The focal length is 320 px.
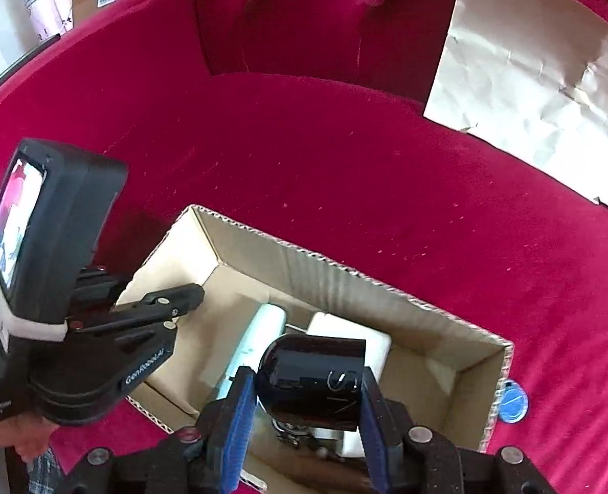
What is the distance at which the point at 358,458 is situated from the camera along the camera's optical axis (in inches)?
5.84

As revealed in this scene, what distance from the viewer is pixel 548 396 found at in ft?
0.532

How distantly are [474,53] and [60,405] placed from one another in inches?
17.48

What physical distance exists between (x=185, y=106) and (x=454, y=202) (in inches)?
14.13

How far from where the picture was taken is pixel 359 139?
0.307 m

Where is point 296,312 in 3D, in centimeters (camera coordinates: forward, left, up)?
(21.2, 0.5, -4.5)

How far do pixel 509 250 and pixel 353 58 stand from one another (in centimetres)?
31.2

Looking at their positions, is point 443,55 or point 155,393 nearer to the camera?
point 155,393

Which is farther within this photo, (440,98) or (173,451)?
(440,98)

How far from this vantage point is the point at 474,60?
0.905ft

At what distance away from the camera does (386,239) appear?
0.241 metres

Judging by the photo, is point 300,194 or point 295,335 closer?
point 295,335

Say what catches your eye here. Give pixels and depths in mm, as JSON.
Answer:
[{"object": "red velvet sofa", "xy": [412, 185], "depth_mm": 269}, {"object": "glossy black cylinder", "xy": [313, 379], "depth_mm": 101}]

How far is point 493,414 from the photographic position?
11.0cm

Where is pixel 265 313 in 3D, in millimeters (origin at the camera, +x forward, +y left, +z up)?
(197, 25, -43)

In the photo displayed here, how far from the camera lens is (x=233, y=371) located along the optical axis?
0.568 ft

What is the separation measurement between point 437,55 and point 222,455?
42.0 centimetres

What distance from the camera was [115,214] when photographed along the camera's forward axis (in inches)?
11.15
